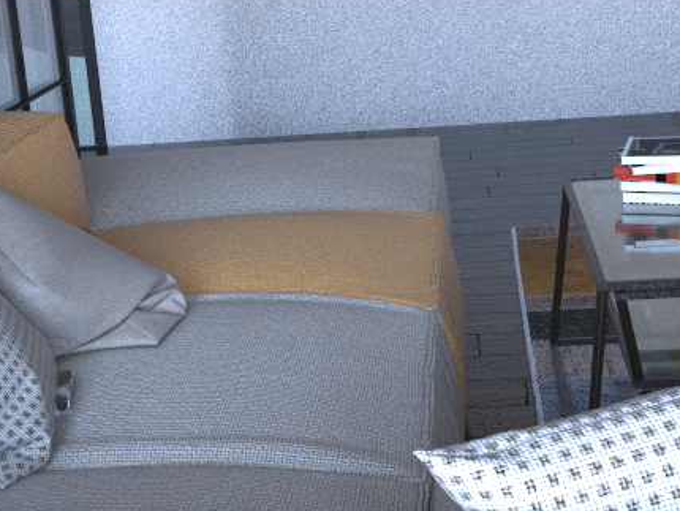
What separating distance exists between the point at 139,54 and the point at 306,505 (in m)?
4.49

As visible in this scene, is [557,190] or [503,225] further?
[557,190]

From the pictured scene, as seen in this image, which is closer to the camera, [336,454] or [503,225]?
[336,454]

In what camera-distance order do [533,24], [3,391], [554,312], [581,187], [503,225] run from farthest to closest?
[533,24] > [503,225] > [554,312] > [581,187] > [3,391]

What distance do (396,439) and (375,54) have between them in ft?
13.5

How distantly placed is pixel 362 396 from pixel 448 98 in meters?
4.01

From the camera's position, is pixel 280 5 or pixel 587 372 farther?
pixel 280 5

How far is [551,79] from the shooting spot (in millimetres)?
5772

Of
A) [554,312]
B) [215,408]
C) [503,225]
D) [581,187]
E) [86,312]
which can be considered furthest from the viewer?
[503,225]

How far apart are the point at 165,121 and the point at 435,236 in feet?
10.9

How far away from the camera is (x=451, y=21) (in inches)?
226

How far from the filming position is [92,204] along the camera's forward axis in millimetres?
3241

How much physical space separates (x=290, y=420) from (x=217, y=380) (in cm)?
15

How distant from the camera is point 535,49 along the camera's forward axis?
5741mm

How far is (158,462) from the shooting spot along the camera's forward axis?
5.74 ft

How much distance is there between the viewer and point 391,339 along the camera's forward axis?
217 centimetres

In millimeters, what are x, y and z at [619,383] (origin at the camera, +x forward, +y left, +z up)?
(2908, -579, -265)

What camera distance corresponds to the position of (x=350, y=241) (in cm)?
267

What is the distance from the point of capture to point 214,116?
5.93 meters

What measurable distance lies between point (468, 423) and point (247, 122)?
131 inches

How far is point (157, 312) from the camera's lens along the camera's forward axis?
7.07ft

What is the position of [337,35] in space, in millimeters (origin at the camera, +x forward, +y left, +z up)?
(5791, 10, 913)

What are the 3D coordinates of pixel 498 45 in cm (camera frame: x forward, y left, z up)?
(575, -66, 87)
